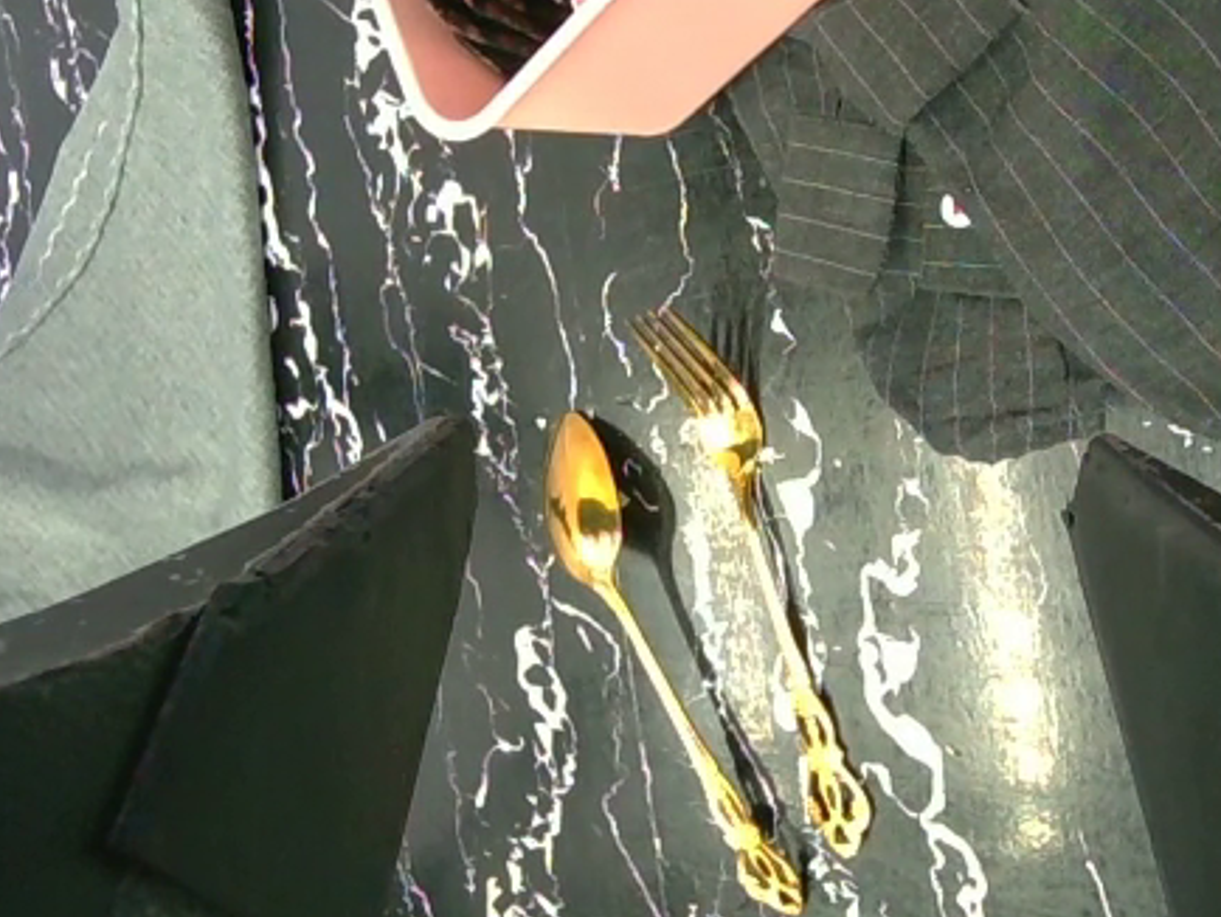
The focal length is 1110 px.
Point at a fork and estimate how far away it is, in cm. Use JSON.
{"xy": [696, 372], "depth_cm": 40.1}
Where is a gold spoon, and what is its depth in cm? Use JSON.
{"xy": [578, 493], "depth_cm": 42.8}
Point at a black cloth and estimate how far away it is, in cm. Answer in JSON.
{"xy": [1177, 99], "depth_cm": 26.7}
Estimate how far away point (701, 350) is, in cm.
40.0
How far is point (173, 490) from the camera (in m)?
0.593
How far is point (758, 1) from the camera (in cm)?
30.5
